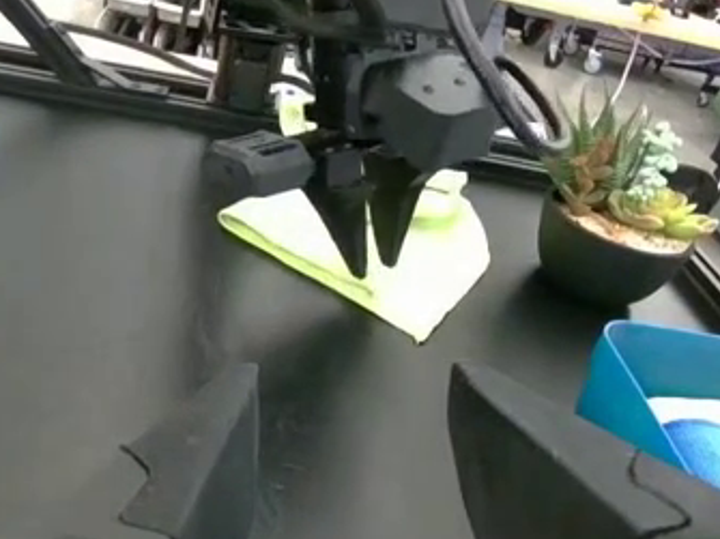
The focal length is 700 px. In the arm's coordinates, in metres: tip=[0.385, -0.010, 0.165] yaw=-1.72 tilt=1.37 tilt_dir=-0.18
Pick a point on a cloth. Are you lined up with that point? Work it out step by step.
Cloth: pixel (407, 293)
Going straight down, the gripper lands: below the image
Gap right in the image ≈ 0.095 m
Gap up in the image ≈ 0.287 m
Image right, in the arm's axes = (cos(yaw), sin(yaw)) = (cos(-1.72), sin(-1.72)) = (-0.149, -0.989)
Image up, in the arm's axes = (-sin(yaw), cos(yaw)) = (0.989, -0.149)
Move = gap right × image right + gap up × image up = 0.095 × (-0.149, -0.989) + 0.287 × (0.989, -0.149) = (0.270, -0.137) m
New position = tip + move = (0.385, -0.010) + (0.270, -0.137) = (0.655, -0.147) m
Length of the move = √(0.270² + (-0.137)²) = 0.303 m
Lined up (within 0.02 m)? 0.303 ≥ 0.02, so no
